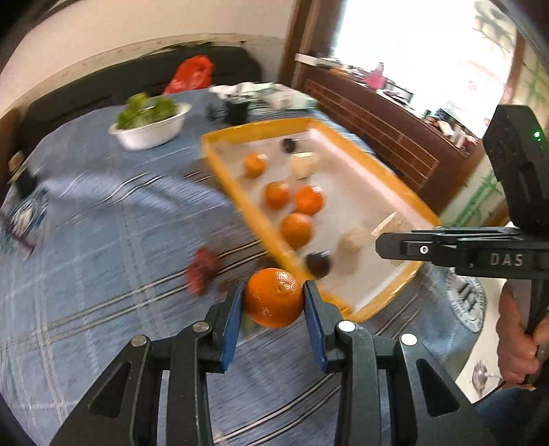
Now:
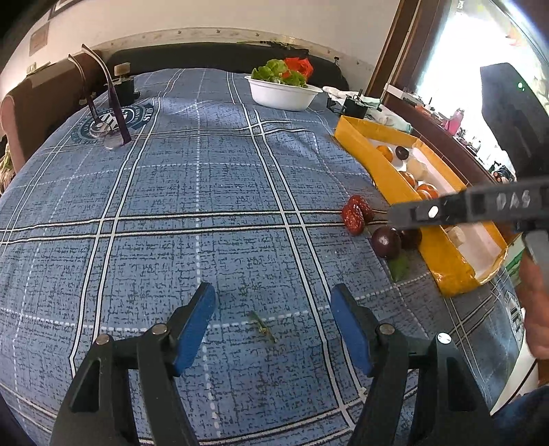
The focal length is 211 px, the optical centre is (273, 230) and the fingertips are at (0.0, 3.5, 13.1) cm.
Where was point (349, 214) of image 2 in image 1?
[189, 277]
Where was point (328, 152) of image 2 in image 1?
[185, 192]
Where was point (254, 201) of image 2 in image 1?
[116, 285]
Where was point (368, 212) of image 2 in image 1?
[212, 265]
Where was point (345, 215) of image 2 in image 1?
[189, 277]
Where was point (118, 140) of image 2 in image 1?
[26, 249]
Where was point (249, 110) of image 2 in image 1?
[116, 169]
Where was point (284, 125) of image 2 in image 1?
[140, 179]
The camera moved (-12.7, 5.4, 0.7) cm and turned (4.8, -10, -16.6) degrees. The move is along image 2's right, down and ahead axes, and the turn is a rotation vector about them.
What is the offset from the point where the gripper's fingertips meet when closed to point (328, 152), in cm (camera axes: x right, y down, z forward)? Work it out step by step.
Same point in image 1: (185, 192)
Lens distortion: too large to triangulate
Depth by eye: about 26.6 cm
Right of the camera: about 7.4 cm
Down from the camera: about -10.7 cm
From the fingertips = (right, down, depth) - fingertips = (7.4, -10.7, 26.6) - (0.0, 3.5, 13.1) = (7.4, -14.2, 13.5) cm
Between the fingers? no
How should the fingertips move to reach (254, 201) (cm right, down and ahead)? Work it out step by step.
Same point in image 1: (116, 285)
Lens distortion: too large to triangulate
Depth by eye: about 18.5 cm
Right of the camera = (x - centre x) * depth / focal length = (254 - 273) * 18.5 / 211 = -1.7 cm
Down from the camera = (y - centre y) * depth / focal length = (201 - 230) * 18.5 / 211 = -2.5 cm
From the fingertips = (right, down, depth) - fingertips = (-1.7, -2.5, 18.5) - (0.0, 3.5, 13.1) = (-1.7, -6.0, 5.4) cm
Between the fingers? no
